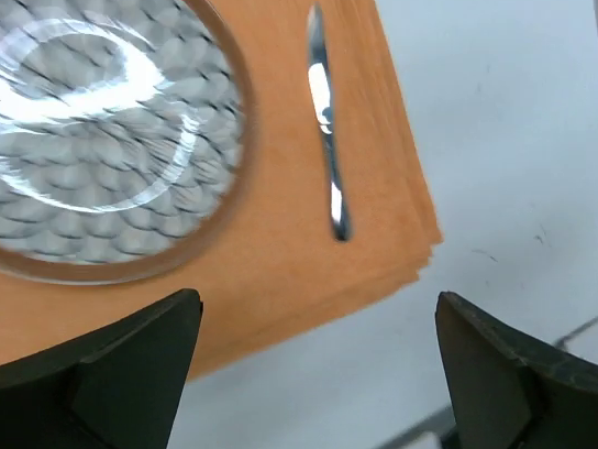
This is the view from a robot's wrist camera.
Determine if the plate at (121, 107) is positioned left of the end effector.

Yes.

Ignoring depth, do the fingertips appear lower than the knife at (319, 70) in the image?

Yes.

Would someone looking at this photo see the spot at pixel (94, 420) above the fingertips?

No.

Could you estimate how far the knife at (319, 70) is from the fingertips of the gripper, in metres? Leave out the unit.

0.241

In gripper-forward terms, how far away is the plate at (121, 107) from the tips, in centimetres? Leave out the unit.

16.5

